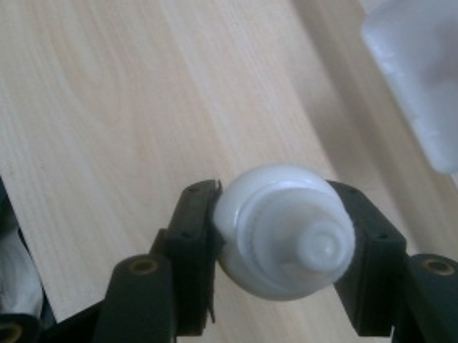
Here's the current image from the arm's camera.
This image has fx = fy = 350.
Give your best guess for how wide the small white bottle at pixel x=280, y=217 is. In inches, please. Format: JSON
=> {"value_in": 1.1}
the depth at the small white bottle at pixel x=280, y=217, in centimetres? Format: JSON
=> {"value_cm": 7.0}
